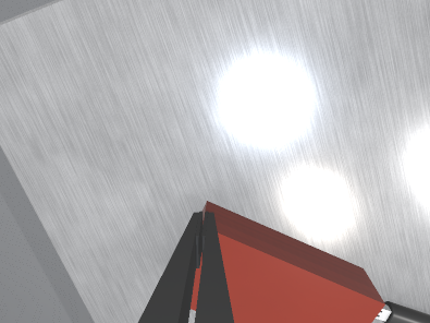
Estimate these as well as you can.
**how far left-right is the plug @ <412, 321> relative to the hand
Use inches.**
Right by 4.9 inches

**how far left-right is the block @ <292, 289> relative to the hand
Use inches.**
Right by 1.8 inches

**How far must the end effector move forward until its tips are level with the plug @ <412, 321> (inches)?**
Approximately 0.8 inches

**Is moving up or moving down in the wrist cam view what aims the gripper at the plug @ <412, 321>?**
Down

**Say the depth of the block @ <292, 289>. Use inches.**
Approximately 6.3 inches

